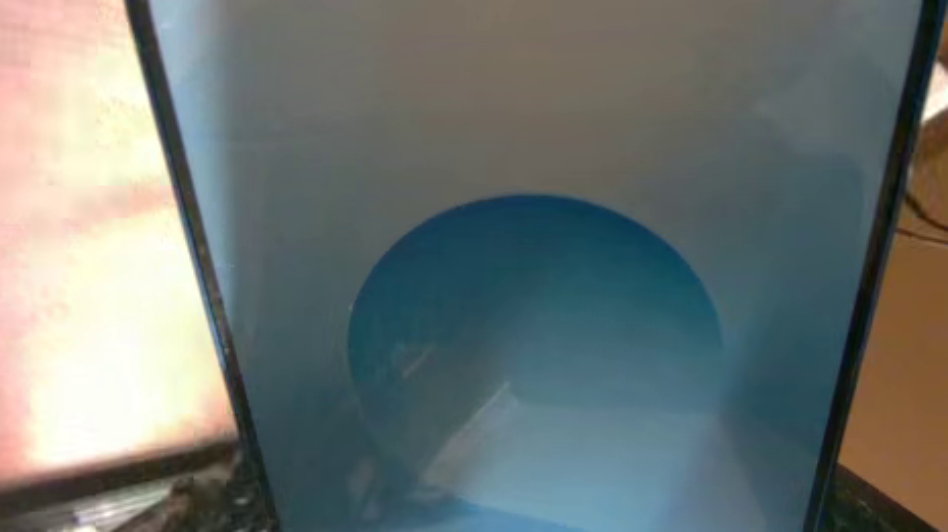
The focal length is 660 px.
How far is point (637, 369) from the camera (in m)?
0.08
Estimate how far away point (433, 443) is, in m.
0.08
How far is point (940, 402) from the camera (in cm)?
82.9
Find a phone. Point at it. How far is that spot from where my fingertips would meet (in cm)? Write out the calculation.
Where the fingertips would meet: pixel (546, 494), depth ≈ 9.5 cm
Phone: pixel (537, 113), depth ≈ 6.6 cm
Ahead = object depth − fingertip depth = 6.6 − 9.5 = -2.9 cm
Right of the fingertips ≈ -0.1 cm
Down from the fingertips ≈ -4.8 cm
Straight-line distance = √(ahead² + right² + down²) = √((-2.9)² + (-0.1)² + (-4.8)²) = 5.6 cm
